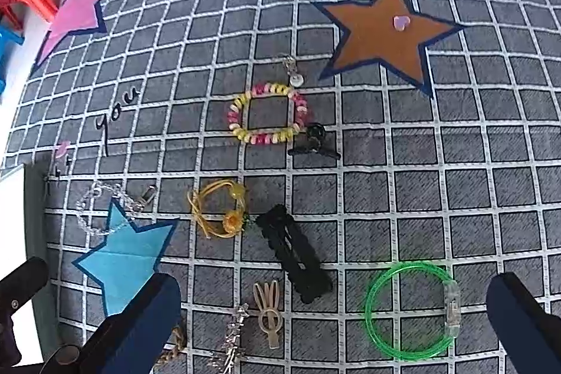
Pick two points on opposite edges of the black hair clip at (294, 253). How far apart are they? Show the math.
Real size ≈ 7.7 cm
Opposite edges: (269, 210), (319, 295)
Size in pixels = √((319 - 269)² + (295 - 210)²) = 99 px
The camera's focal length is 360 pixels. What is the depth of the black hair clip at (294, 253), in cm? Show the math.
Depth = focal length × real size / size in pixels = 360 × 7.7 / 99 = 28.0 cm
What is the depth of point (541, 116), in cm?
29.5
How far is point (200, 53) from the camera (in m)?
0.355
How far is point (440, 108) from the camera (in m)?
0.306
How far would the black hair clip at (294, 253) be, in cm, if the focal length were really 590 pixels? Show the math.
Depth = focal length × real size / size in pixels = 590 × 7.7 / 99 = 45.9 cm
